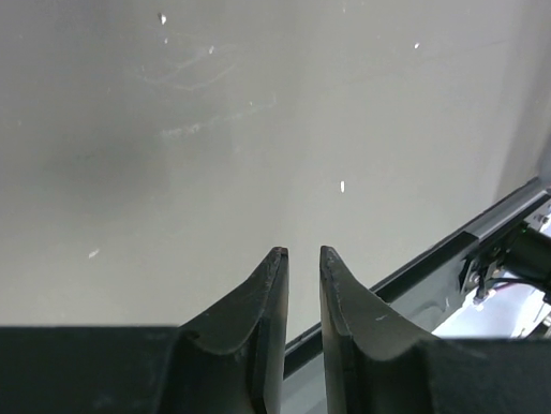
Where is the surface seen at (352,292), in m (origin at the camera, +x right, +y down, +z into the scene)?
(0.019, 0.021, 0.100)

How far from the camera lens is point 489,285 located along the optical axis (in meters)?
0.54

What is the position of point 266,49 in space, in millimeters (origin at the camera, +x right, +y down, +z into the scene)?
(-4, -65, 173)

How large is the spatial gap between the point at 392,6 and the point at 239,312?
18.0cm

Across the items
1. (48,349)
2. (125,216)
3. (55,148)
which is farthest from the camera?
(125,216)

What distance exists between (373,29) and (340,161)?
72 mm

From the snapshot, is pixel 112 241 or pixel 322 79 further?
pixel 322 79

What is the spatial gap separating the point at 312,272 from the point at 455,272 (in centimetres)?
24.3

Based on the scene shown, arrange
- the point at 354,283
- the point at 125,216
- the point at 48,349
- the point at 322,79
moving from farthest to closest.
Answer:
the point at 322,79
the point at 125,216
the point at 354,283
the point at 48,349

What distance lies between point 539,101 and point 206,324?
417 mm

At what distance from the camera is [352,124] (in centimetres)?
23.0

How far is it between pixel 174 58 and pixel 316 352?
263 mm

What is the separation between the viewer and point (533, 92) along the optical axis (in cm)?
36.0

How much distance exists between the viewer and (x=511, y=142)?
0.38 m

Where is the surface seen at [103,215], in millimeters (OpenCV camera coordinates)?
(-66, 3, 165)

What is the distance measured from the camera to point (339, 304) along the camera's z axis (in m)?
0.09

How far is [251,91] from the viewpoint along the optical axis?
17.9cm

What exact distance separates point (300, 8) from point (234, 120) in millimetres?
54

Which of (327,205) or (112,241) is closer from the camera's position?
(112,241)

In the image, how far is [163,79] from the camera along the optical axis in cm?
15.3

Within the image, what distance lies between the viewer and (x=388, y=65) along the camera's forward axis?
0.22m

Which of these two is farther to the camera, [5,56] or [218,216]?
[218,216]

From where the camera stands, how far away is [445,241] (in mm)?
406
